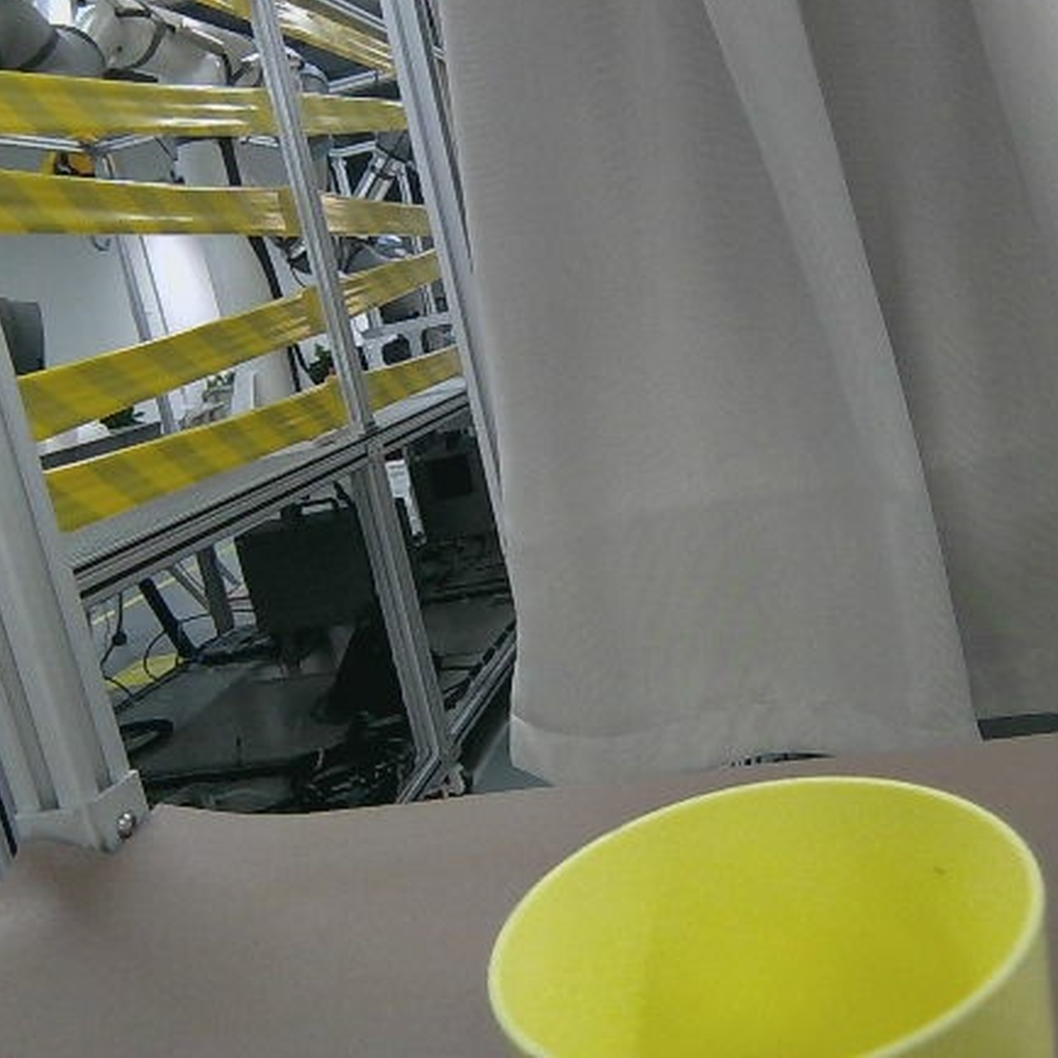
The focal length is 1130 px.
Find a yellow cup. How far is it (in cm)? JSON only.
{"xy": [810, 917], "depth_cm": 18.7}
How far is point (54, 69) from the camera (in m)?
1.796
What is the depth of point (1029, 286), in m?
0.849
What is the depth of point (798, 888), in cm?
18.7
